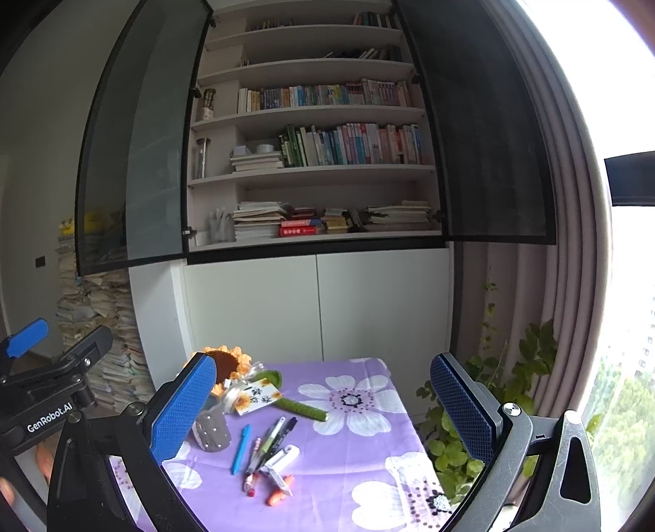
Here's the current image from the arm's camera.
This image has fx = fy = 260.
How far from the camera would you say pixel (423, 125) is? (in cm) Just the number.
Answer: 94.4
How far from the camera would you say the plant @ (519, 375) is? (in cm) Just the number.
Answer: 49.8
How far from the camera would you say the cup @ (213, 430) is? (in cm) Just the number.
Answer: 33.8
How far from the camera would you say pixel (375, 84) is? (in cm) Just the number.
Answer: 98.8
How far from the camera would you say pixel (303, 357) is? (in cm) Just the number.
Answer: 93.2
